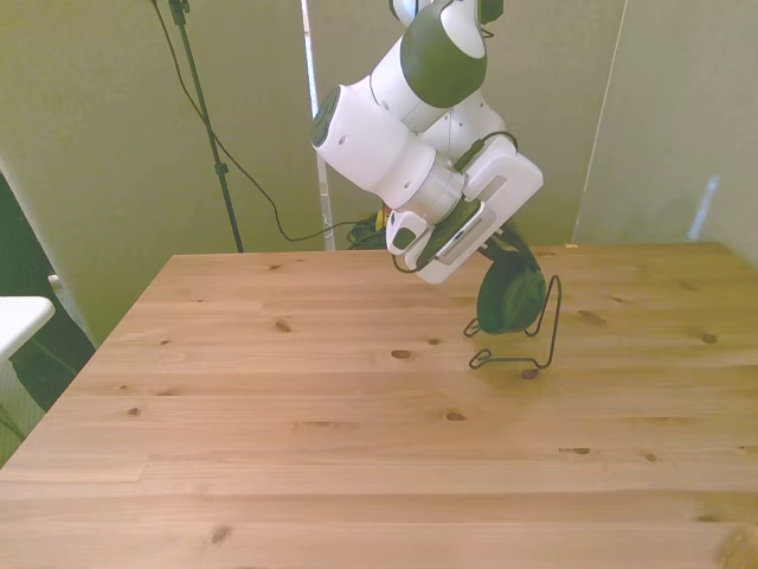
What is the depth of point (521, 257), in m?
0.62
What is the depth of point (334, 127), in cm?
48.6
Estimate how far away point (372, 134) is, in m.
0.49
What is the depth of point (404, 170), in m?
0.51
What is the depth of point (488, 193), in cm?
55.5
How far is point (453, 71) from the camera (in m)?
0.47
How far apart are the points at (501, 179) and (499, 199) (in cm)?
2.5
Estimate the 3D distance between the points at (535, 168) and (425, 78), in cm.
16.5
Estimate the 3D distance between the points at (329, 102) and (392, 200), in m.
0.13
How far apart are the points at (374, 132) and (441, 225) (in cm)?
14.2
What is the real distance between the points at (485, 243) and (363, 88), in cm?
24.1
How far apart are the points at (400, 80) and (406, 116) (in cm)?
4.2
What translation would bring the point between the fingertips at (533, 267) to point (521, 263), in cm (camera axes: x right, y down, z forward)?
-2.0, -0.4, -1.3
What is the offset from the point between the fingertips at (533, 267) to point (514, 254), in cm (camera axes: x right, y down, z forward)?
-3.4, -1.6, -2.7
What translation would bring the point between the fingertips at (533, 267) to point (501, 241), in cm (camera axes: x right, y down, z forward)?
-5.4, -3.2, -3.9
